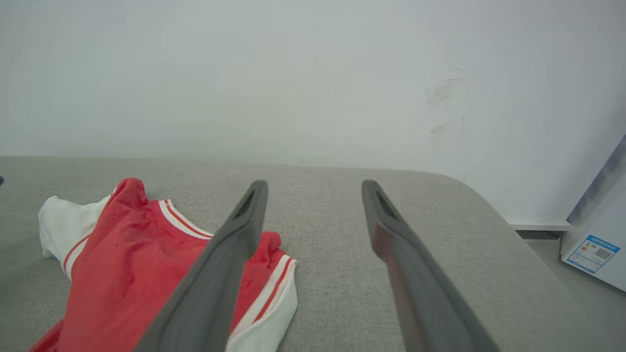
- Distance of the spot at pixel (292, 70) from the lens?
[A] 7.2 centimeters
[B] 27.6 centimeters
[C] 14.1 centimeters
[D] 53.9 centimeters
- [D]
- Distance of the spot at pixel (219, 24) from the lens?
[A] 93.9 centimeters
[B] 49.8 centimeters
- [B]
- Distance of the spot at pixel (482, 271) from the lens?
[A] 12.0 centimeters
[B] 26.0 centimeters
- [B]
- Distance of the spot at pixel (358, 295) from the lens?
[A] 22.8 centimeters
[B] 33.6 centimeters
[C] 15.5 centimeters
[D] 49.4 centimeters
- [A]
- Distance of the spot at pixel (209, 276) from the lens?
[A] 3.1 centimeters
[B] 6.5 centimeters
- [B]
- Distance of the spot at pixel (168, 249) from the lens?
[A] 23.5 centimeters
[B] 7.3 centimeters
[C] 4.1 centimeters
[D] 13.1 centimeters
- [A]
